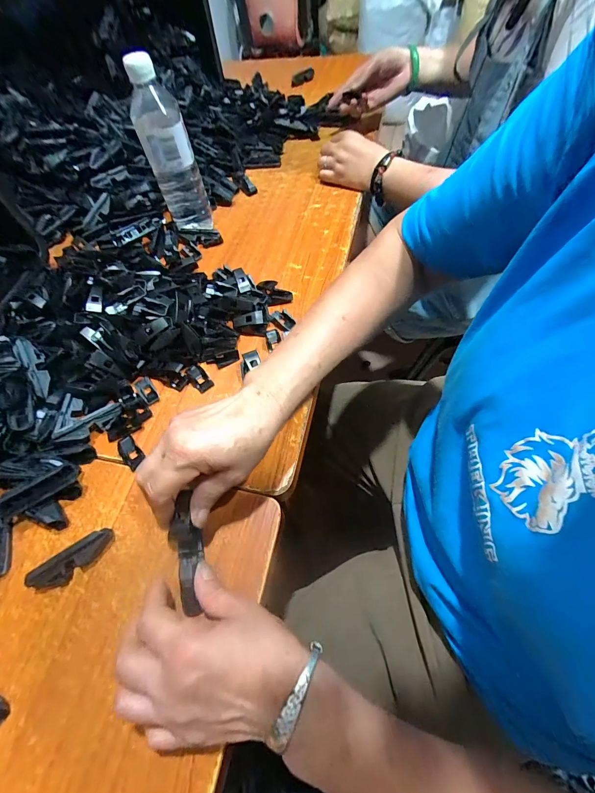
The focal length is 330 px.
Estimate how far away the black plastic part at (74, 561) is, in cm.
30.2
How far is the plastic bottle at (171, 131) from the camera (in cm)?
47.7
